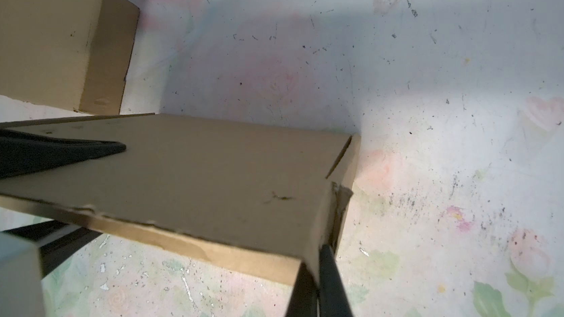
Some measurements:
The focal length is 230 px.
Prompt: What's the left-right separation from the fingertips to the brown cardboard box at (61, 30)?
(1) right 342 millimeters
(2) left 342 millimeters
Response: 2

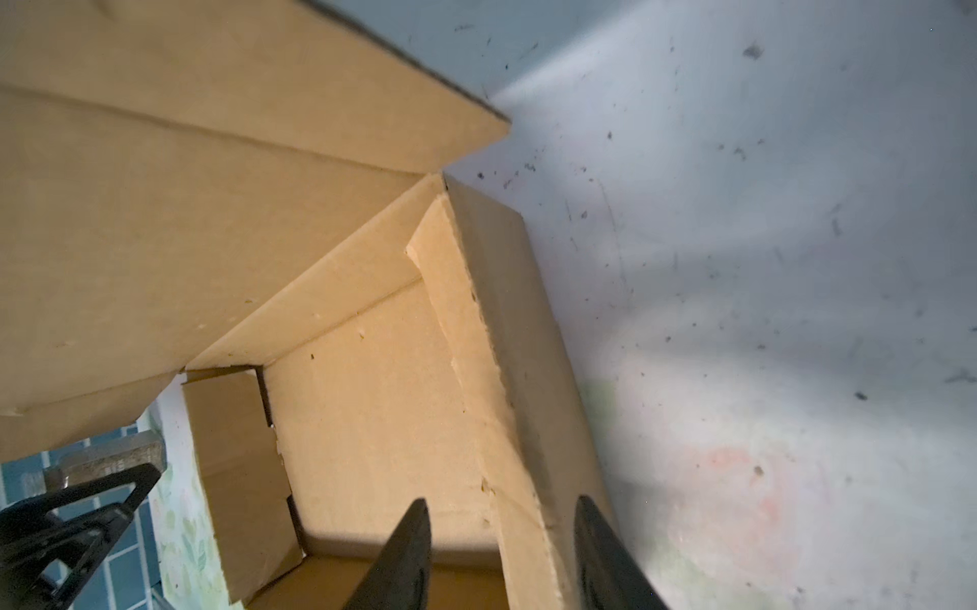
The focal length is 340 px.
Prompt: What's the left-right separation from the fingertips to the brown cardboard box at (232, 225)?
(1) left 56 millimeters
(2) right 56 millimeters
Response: 1

